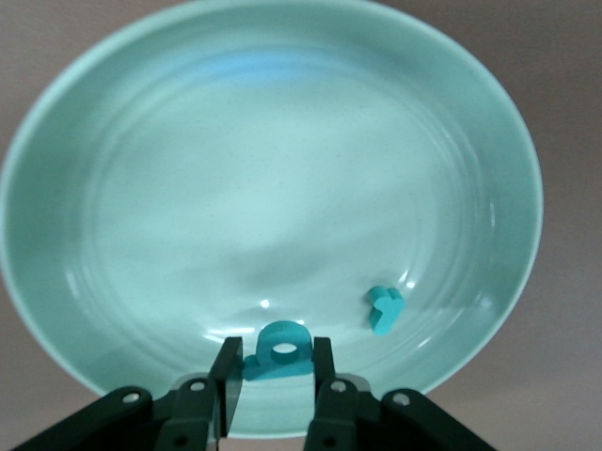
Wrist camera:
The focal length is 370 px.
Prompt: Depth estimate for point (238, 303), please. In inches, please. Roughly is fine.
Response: 7 inches

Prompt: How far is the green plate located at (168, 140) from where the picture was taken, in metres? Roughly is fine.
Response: 0.13 metres

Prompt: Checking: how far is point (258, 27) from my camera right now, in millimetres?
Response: 104 millimetres

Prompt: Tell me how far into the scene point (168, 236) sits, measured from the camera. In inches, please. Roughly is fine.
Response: 6 inches

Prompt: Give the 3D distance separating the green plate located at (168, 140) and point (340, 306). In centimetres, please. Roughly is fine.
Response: 11 centimetres

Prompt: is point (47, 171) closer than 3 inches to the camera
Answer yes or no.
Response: no

